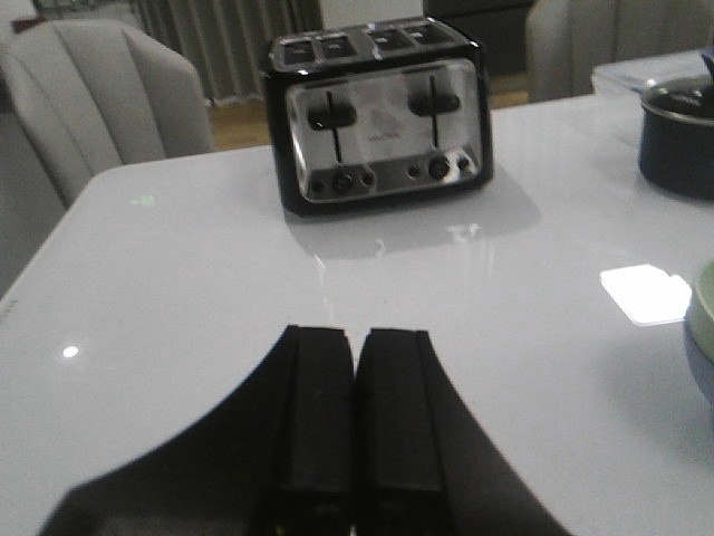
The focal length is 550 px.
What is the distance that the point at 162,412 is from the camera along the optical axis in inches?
16.70

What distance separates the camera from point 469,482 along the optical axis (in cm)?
7.4

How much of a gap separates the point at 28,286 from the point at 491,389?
0.513 metres

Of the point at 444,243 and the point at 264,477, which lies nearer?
the point at 264,477

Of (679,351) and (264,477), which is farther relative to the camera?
(679,351)

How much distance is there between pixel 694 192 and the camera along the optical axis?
2.001 feet

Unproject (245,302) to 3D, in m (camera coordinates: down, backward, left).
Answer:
(0.058, -0.539, 0.110)

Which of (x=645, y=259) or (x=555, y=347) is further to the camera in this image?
(x=645, y=259)

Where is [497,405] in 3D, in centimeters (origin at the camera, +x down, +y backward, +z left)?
(11.6, -39.2, -9.9)

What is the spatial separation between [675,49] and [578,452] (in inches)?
60.25

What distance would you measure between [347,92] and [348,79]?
1.3 cm

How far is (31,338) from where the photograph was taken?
1.723ft

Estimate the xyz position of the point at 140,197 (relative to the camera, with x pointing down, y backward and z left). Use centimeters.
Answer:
(-6.7, -79.8, 31.6)

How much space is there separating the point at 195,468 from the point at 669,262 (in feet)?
1.783

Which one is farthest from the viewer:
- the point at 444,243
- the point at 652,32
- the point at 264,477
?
the point at 652,32

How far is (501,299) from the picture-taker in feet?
1.628

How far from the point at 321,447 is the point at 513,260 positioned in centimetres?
49.6

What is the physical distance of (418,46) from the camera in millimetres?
624

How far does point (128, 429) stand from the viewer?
1.356 feet

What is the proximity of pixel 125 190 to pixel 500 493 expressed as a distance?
84.4 centimetres

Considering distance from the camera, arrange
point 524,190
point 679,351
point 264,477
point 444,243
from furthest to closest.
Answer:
1. point 524,190
2. point 444,243
3. point 679,351
4. point 264,477

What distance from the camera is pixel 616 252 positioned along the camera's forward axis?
1.772 feet

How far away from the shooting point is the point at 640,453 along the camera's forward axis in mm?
346
